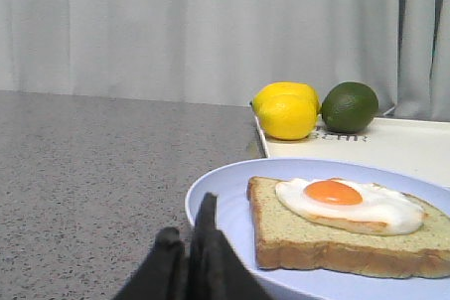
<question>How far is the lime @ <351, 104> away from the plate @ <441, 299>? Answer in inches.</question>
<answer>Roughly 14.2 in.</answer>
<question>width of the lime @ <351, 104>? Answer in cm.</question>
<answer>7.1 cm wide.</answer>
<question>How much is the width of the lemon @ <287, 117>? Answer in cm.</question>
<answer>Looks like 6.9 cm.</answer>
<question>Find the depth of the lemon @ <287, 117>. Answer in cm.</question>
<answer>57.6 cm from the camera.</answer>
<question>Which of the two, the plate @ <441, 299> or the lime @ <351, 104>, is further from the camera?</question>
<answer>Farther: the lime</answer>
